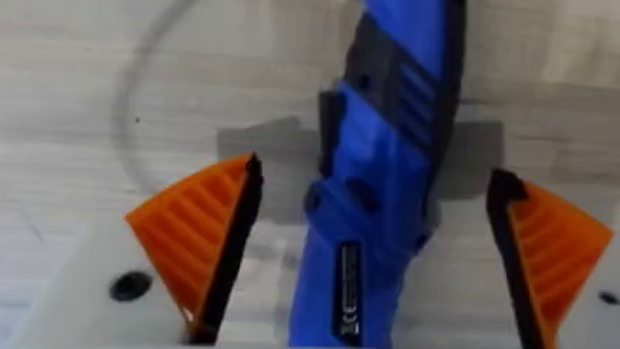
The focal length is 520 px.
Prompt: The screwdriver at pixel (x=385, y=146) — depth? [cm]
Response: 19.6 cm

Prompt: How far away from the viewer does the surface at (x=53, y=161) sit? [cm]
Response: 25.0 cm

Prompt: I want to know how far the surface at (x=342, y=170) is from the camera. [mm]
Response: 204 mm

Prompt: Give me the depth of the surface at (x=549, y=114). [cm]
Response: 22.2 cm

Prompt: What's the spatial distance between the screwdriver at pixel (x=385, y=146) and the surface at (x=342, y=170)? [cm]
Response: 2.0 cm

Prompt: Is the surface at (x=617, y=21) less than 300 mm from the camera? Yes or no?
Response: yes

